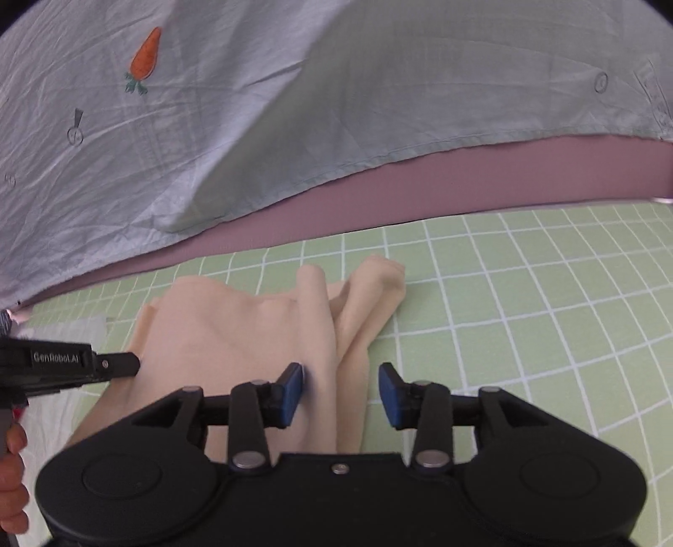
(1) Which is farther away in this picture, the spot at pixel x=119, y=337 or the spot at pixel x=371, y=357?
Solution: The spot at pixel x=119, y=337.
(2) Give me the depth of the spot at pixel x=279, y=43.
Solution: ~0.18 metres.
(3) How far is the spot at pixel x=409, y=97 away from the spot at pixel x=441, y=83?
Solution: ~0.03 metres.
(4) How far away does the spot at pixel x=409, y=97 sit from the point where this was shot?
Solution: ~0.23 metres.
